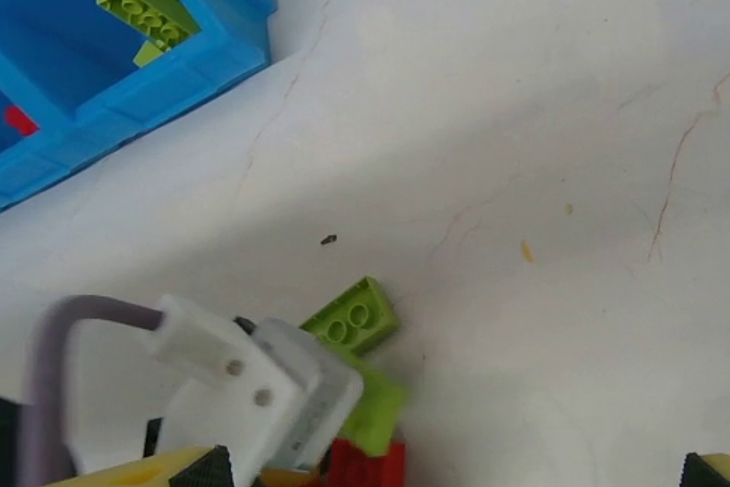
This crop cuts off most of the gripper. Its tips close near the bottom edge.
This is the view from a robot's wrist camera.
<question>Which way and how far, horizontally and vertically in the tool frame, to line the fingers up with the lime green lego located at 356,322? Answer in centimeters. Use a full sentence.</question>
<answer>To center the lime green lego located at 356,322 on the tool axis, the gripper moves 5.3 centimeters left and 9.6 centimeters down.</answer>
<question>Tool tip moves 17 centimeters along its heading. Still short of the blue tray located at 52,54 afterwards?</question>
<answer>Yes</answer>
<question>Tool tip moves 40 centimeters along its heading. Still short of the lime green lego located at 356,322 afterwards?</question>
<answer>No</answer>
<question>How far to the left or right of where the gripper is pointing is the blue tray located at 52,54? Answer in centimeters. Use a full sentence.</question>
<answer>Measured left/right from the fingertips, the blue tray located at 52,54 sits 27.7 centimeters left.</answer>
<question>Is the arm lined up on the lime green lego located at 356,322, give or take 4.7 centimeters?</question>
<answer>No</answer>
